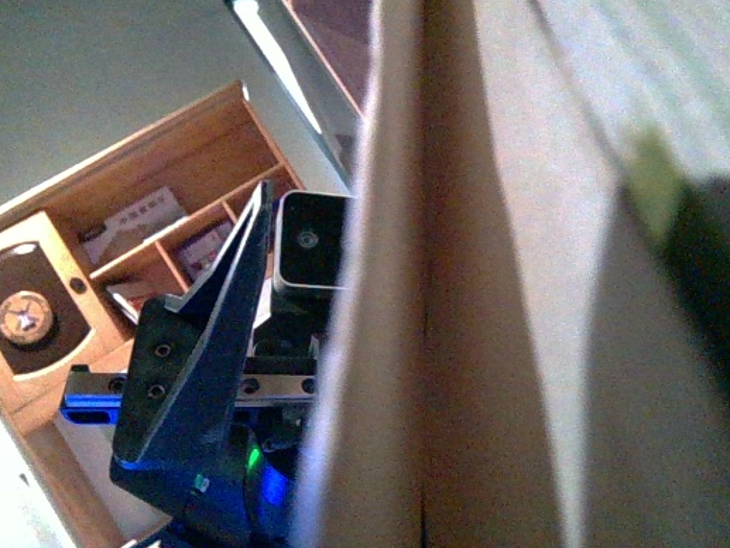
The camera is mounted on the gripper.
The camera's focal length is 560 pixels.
Point <630, 353> has a depth from the camera of 10.3 centimetres.
As far as I can tell, point <170, 530> is 22.4 centimetres from the camera.
The distance separating point <376, 261> and point <592, 478> is roughly 5.0 centimetres.
Point <170, 530> and point <630, 353> sit about 19.6 centimetres from each other.
Of point <434, 113> and point <592, 478>, the more distant from the viewpoint is point <434, 113>.
Relative to the camera, point <376, 261> sits at a depth of 8.9 centimetres.
